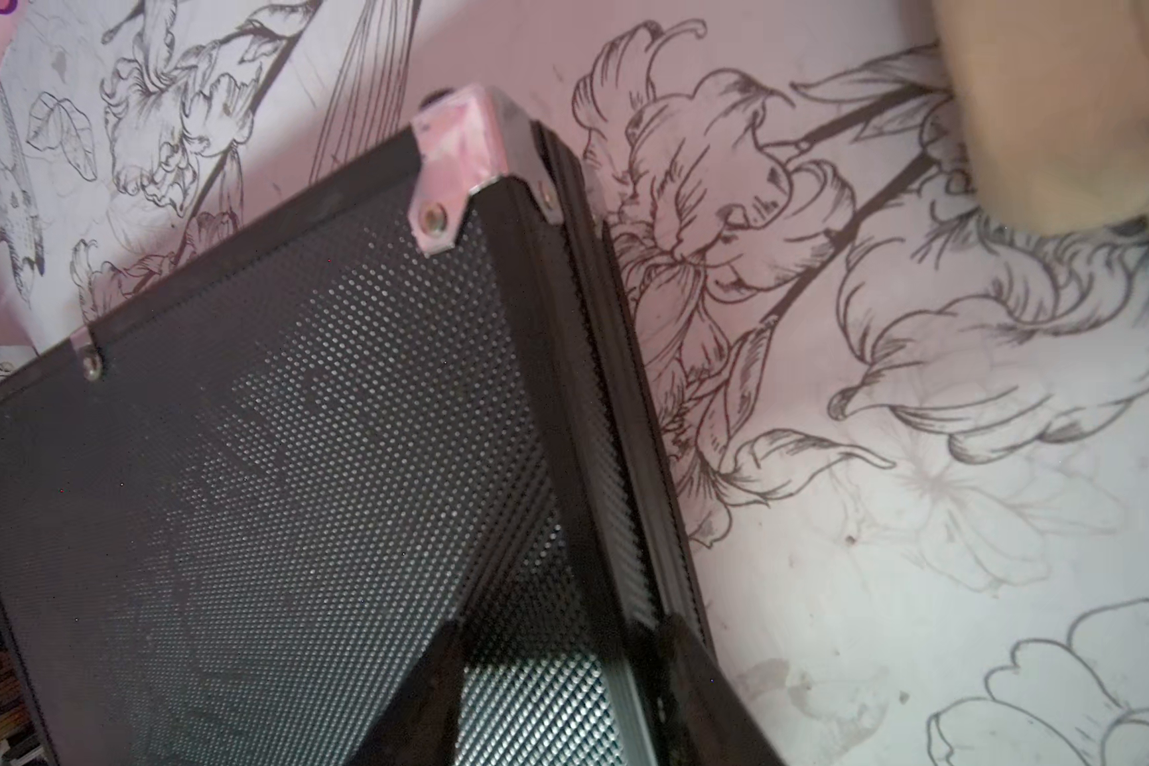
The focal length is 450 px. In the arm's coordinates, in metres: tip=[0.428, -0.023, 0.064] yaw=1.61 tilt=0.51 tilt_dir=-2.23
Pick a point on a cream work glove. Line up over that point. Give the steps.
Cream work glove: pixel (1071, 104)
Where the gripper would land: (562, 645)
Gap right in the picture: about 0.084 m
Gap up in the picture: about 0.102 m
Picture right, in the arm's axes = (cos(yaw), sin(yaw)) = (cos(1.61), sin(1.61)) = (-0.039, 0.999)
Picture up, in the arm's axes = (-sin(yaw), cos(yaw)) = (-0.999, -0.039)
Move = gap right * picture right + gap up * picture up = 0.084 * (-0.039, 0.999) + 0.102 * (-0.999, -0.039) = (-0.105, 0.080) m
Goal = tip + move = (0.428, -0.023) + (-0.105, 0.080) = (0.323, 0.057) m
Length of the move = sqrt((-0.105)^2 + 0.080^2) = 0.132 m
Lined up before the move (within 0.02 m)? 0.132 >= 0.02, so no
